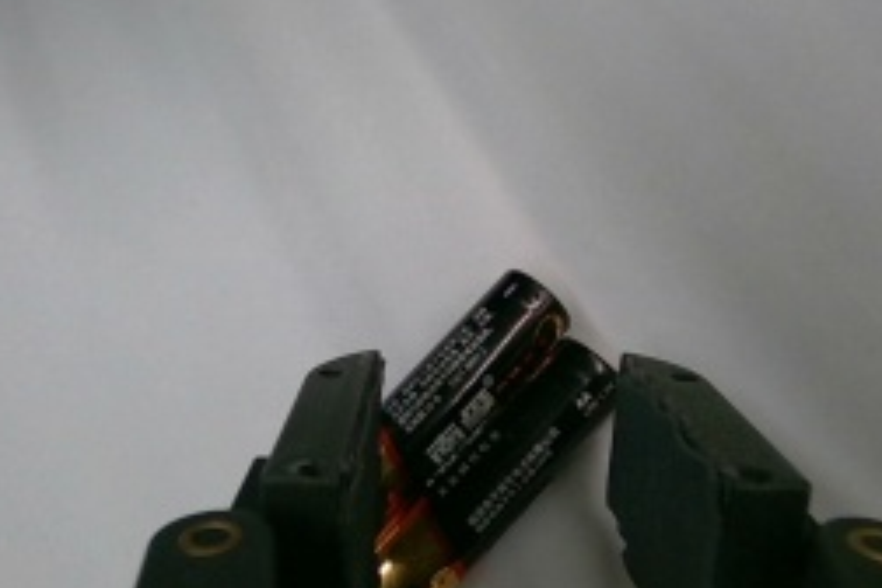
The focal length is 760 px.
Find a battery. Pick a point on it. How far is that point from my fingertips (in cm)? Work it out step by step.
Where the fingertips would meet: pixel (482, 415), depth: about 11.2 cm
Battery: pixel (442, 530), depth: about 11.1 cm
Ahead = object depth - fingertip depth = 11.1 - 11.2 = -0.1 cm
Right of the fingertips: about -0.6 cm
Down from the fingertips: about 1.7 cm
Distance = sqrt(ahead^2 + right^2 + down^2) = sqrt((-0.1)^2 + (-0.6)^2 + 1.7^2) = 1.8 cm
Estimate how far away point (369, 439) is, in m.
0.09
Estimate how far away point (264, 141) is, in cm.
15.6
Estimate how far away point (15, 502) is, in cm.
14.1
